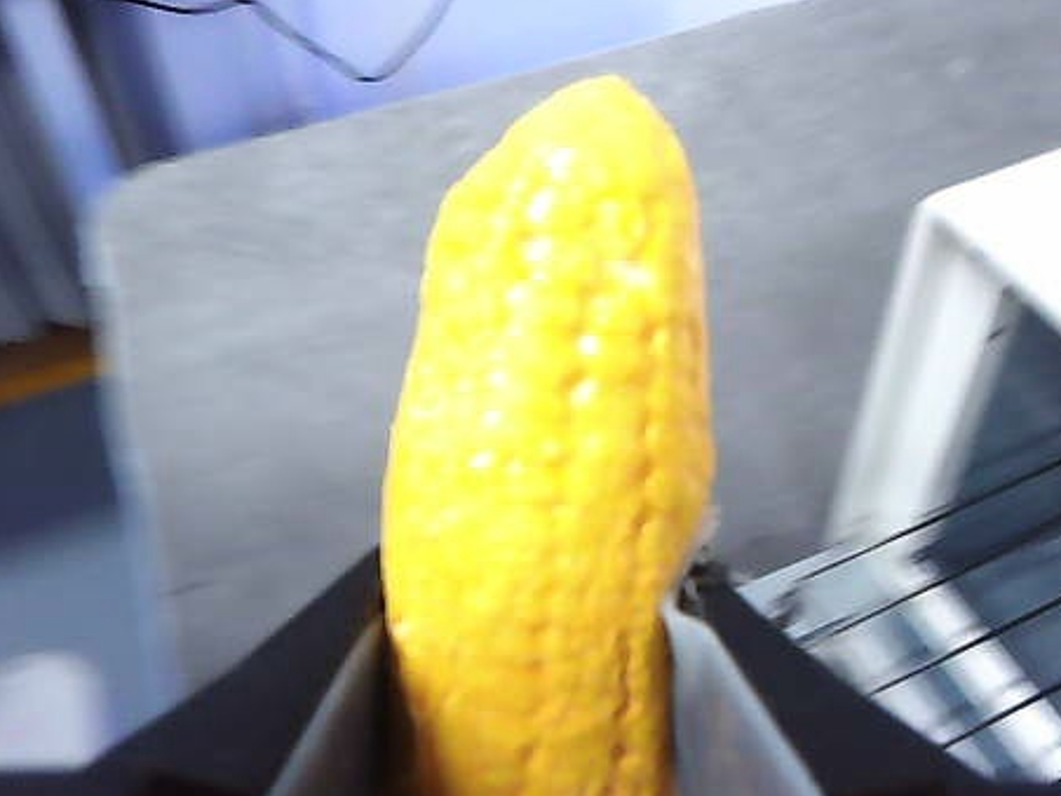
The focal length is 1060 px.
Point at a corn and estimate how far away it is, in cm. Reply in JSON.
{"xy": [548, 484], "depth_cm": 10.2}
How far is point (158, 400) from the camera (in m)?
0.545
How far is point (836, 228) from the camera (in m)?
0.609
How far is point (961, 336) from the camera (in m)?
0.310
